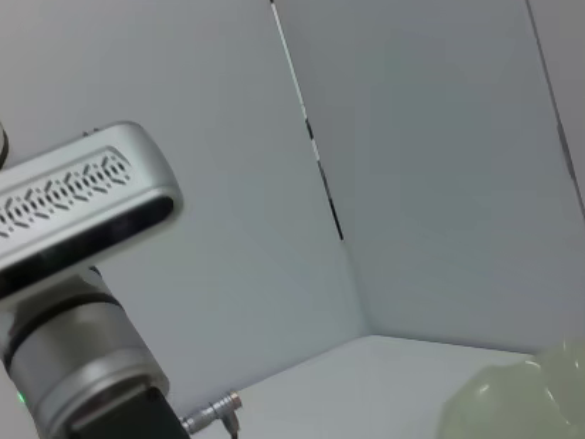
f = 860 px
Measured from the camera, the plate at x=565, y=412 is 63 cm away.
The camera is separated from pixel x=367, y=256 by 104 cm.
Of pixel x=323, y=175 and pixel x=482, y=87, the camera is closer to pixel x=482, y=87.
